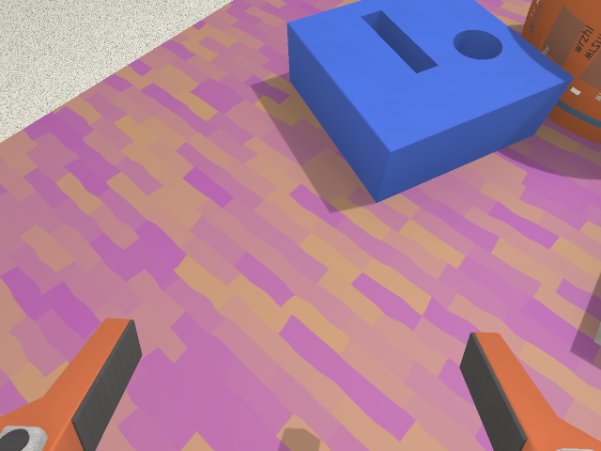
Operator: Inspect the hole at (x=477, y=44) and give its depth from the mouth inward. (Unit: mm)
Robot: 14 millimeters
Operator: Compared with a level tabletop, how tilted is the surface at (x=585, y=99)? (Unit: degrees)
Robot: 81°
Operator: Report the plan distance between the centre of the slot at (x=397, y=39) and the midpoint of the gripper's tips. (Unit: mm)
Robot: 174 millimeters
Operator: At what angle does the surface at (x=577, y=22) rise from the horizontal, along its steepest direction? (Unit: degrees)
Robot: 89°
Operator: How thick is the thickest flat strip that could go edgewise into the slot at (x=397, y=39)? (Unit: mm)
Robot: 13 millimeters
